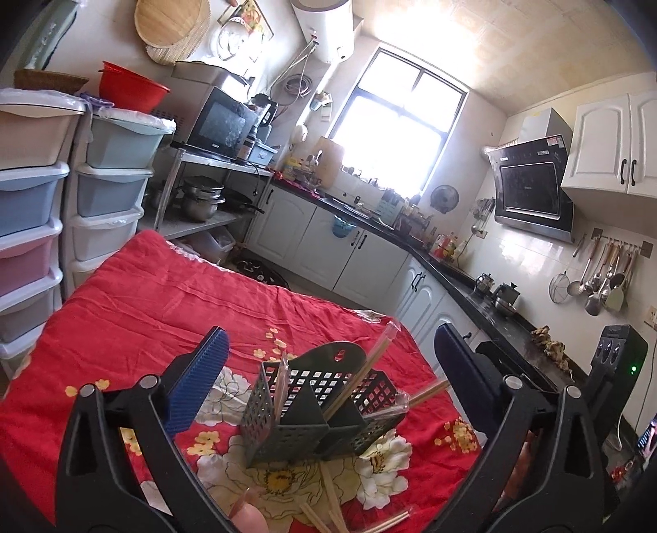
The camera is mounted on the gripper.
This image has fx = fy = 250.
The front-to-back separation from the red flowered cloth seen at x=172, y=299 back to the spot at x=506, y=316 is 65 centimeters.
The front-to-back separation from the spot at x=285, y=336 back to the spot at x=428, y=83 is 170 centimeters.
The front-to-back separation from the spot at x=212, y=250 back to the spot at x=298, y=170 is 80 centimeters.
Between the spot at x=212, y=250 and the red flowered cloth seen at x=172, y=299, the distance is 111 centimeters.
